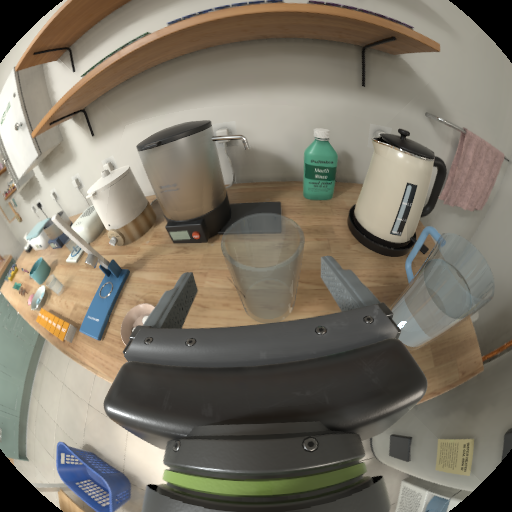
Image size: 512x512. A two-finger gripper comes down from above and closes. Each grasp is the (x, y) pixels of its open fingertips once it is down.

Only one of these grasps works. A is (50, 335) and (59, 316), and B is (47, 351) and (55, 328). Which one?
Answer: A

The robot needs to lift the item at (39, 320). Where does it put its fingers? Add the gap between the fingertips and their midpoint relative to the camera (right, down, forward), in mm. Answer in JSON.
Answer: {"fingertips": [[51, 336], [59, 315]], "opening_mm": 67, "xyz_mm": [-526, 183, 283]}

